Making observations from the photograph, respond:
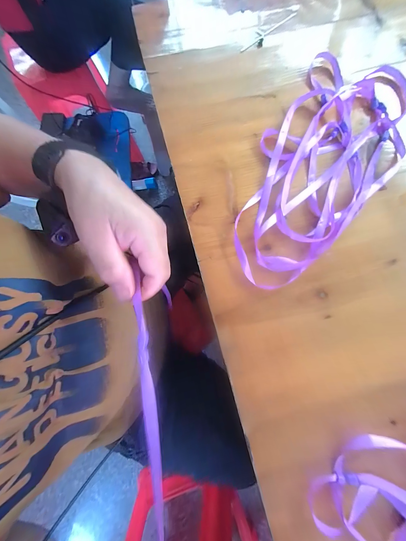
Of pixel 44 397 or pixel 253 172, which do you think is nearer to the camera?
pixel 44 397

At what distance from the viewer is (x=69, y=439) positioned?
0.222m

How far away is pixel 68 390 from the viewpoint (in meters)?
0.210

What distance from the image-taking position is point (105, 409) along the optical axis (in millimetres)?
240

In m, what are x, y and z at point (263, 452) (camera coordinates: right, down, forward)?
(0.062, 0.183, 0.202)

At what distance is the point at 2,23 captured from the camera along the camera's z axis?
0.554 meters

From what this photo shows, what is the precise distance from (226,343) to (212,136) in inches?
11.01

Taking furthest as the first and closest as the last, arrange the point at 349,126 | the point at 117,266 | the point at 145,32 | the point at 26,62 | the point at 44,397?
the point at 26,62
the point at 145,32
the point at 349,126
the point at 44,397
the point at 117,266

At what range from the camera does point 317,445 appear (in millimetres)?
199

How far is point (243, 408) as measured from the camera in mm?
212

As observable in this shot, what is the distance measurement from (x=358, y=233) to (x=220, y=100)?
0.275 metres

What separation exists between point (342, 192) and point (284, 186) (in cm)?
7.8

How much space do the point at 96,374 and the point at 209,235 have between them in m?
0.204

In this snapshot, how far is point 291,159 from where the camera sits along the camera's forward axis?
0.251 metres

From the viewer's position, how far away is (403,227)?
23.8cm

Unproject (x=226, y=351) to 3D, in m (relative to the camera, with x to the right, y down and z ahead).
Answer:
(0.027, 0.090, 0.222)

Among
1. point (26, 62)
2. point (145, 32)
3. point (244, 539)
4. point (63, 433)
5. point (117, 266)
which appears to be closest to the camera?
point (117, 266)

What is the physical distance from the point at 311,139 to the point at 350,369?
288mm

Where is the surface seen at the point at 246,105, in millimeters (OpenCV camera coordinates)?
(65, -247, 276)

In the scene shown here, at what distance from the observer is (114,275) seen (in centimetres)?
15.3

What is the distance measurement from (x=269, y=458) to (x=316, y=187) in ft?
1.029

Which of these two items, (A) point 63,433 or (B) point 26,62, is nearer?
(A) point 63,433

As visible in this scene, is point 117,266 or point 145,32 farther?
point 145,32
